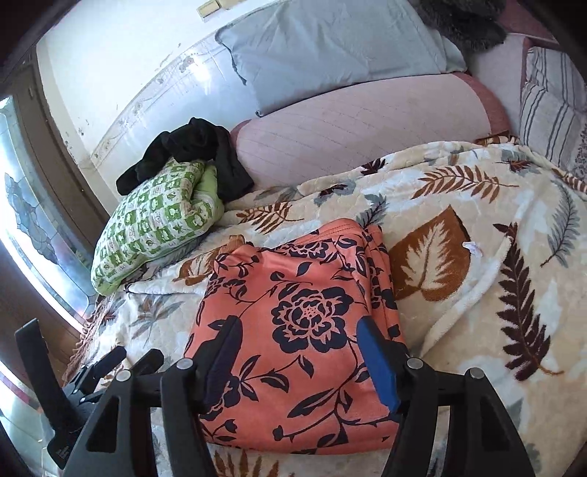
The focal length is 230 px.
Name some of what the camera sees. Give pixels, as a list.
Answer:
- striped pillow [550,106]
- window [33,239]

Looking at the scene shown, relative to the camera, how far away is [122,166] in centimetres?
79.6

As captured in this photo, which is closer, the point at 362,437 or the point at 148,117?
the point at 362,437

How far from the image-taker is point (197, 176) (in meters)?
0.52

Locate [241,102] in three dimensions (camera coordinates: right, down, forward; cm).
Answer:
(-19.0, -53.2, 61.8)

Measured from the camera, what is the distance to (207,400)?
0.204 feet

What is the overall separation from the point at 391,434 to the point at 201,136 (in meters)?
0.66

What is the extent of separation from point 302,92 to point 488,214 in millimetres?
507

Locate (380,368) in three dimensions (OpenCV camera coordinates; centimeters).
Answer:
(3.4, 4.5, 8.1)

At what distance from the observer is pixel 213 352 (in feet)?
0.28

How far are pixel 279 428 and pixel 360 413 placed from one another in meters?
0.06

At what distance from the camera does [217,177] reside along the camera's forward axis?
524mm

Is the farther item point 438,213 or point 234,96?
point 234,96

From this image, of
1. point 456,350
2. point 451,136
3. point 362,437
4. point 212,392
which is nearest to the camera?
point 212,392

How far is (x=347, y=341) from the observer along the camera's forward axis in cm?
16.2

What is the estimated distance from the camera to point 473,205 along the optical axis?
0.26 metres

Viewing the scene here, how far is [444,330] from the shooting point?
168mm

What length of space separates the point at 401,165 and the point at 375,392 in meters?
0.42
